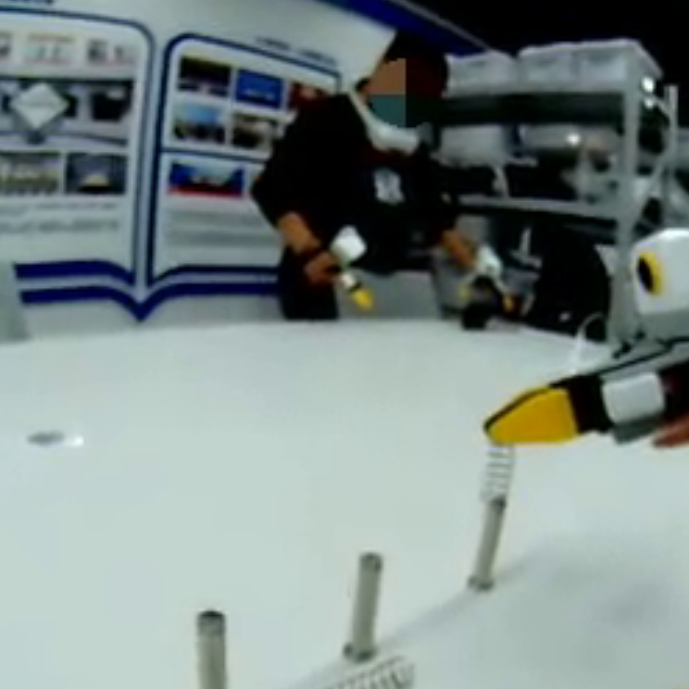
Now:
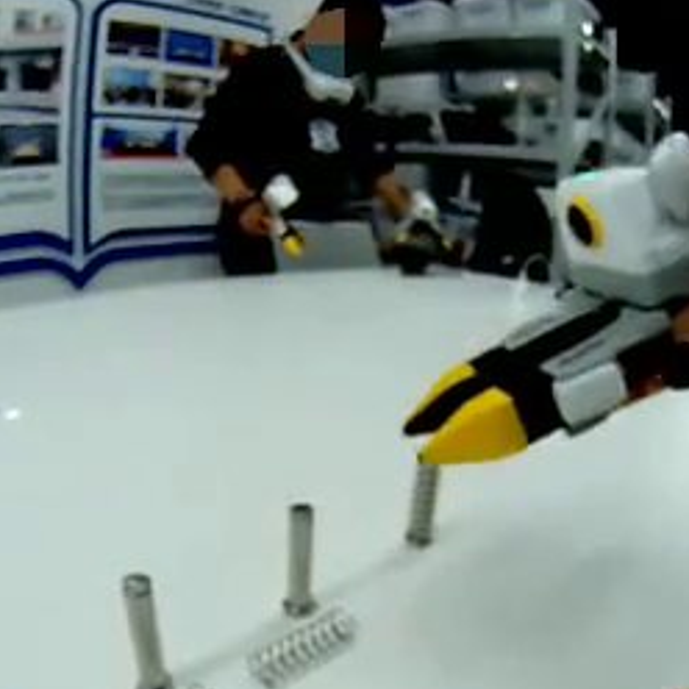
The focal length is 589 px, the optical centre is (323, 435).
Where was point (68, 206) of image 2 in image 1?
[132, 238]
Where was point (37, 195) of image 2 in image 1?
[103, 225]
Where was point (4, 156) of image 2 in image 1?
[72, 184]
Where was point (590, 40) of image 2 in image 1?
[651, 97]
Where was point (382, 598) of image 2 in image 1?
[442, 644]
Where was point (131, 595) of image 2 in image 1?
[205, 631]
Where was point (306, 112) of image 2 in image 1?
[371, 161]
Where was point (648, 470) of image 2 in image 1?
out of view
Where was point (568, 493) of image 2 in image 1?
[622, 553]
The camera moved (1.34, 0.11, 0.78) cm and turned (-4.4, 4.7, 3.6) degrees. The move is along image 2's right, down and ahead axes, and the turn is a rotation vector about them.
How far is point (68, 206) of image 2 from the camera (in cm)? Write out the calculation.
Match in image 1: (132, 238)
Lens distortion: too large to triangulate
Depth: about 209.2 cm
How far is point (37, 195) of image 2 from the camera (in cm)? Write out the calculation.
Match in image 1: (103, 225)
Lens distortion: too large to triangulate
Depth: about 197.4 cm
